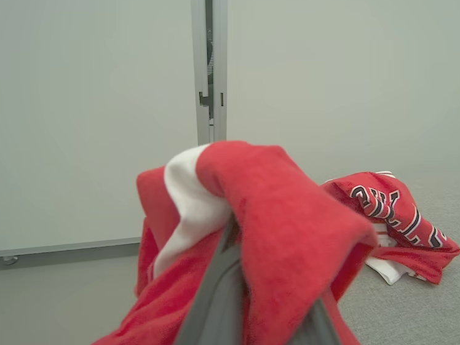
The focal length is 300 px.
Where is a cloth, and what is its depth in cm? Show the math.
Position in the image: (417, 251)
Edges: (344, 177), (438, 284)
Apparent span = √((438 - 344)² + (284 - 177)²) = 142 px
Physical span ≈ 15.5 cm
Distance from the camera = focal length × physical span / apparent span = 300 × 15.5 / 142 = 32.7 cm
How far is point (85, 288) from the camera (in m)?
0.81
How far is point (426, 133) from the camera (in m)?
0.98
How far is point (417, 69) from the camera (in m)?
0.89
